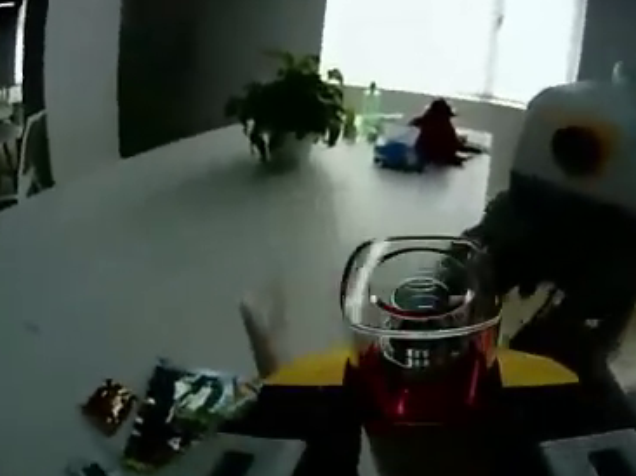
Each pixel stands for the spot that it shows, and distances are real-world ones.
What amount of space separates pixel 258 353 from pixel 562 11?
258.8 cm

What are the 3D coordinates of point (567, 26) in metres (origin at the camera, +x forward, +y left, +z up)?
(1.687, -1.554, 1.365)

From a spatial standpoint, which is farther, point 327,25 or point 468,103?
point 327,25

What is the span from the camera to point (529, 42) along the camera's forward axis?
1861 mm

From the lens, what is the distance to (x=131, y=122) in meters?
3.335

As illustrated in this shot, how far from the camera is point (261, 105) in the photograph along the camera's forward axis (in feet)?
3.460

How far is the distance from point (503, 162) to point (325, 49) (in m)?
1.535

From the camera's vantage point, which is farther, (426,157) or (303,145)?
(426,157)

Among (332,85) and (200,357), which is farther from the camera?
(332,85)

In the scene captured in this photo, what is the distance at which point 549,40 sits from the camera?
5.861 feet

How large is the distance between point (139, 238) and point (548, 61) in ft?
8.078

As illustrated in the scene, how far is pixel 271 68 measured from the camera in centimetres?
267.0

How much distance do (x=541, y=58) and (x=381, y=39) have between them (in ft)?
3.698

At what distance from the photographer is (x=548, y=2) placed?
5.490ft

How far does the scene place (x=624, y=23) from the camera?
1.422 metres

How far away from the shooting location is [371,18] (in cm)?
223.9

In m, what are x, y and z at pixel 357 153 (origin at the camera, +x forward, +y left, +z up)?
(1.308, -0.138, 0.304)

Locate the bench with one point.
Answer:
(66, 289)
